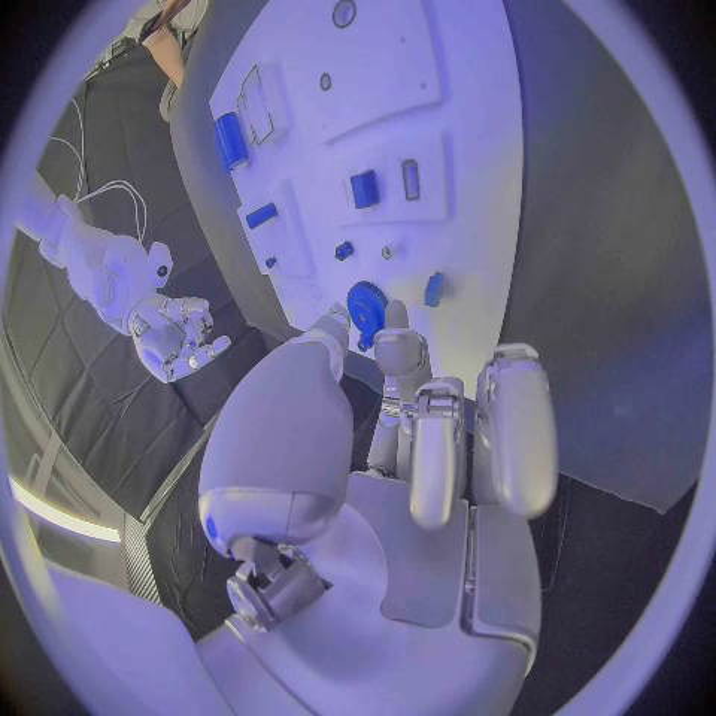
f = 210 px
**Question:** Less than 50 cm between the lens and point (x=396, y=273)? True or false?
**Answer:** True.

